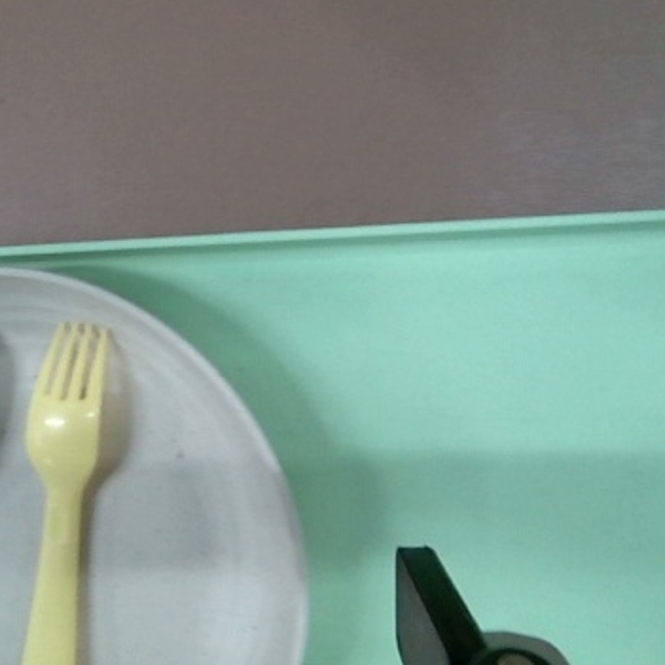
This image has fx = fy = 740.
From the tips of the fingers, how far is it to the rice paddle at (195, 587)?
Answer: I'd need a view that shows the rice paddle, and this one doesn't.
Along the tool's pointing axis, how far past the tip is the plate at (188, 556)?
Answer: The forward distance from the fingertips along the tool axis to the plate at (188, 556) is 3.0 in.
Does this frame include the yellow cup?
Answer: no
